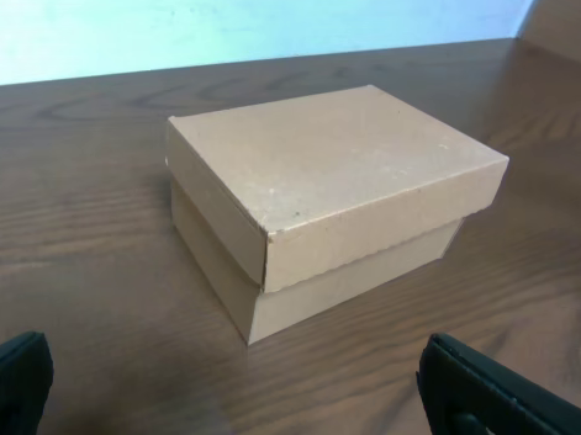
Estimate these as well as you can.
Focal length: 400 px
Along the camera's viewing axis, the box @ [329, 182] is 0.229 metres out.
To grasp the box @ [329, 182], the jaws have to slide right.
